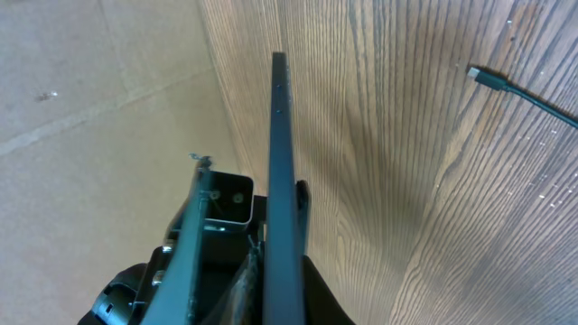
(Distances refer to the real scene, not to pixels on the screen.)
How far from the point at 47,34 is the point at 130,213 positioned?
27.0 cm

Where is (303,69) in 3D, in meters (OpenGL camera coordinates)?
(0.021, 0.112, -0.357)

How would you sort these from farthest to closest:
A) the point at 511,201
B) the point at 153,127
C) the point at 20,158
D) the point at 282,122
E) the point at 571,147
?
the point at 153,127 → the point at 20,158 → the point at 511,201 → the point at 571,147 → the point at 282,122

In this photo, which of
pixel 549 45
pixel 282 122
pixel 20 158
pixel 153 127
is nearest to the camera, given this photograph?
pixel 282 122

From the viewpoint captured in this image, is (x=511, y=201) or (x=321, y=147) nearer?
(x=511, y=201)

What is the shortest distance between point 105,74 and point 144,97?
60mm

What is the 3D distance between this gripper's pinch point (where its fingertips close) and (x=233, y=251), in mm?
105

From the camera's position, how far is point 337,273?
59.4 cm

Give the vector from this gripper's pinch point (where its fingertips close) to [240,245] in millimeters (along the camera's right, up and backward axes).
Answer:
(-31, -22, -102)

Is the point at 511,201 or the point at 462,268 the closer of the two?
the point at 511,201

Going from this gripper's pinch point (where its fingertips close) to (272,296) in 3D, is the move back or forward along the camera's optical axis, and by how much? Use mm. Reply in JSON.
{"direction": "back", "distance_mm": 26}

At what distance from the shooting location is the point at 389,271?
469 mm

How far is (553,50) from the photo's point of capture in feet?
0.657

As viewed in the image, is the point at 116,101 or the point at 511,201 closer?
the point at 511,201

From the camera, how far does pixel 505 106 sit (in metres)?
0.237

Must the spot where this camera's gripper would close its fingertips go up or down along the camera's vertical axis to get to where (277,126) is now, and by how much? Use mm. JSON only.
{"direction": "up", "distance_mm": 48}

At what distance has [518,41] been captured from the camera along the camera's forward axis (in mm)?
209

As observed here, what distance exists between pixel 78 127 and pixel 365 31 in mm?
360

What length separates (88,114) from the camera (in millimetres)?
370

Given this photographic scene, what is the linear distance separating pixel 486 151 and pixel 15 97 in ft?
1.577

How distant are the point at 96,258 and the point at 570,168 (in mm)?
584

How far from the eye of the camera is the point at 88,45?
34.4 centimetres

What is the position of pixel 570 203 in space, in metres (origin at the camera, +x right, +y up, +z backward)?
(0.239, -0.036, -0.244)

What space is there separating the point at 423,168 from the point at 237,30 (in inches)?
11.63

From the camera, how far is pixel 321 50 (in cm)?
32.5

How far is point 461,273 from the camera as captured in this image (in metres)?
0.368

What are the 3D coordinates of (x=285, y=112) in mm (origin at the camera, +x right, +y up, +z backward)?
(0, 20, -121)
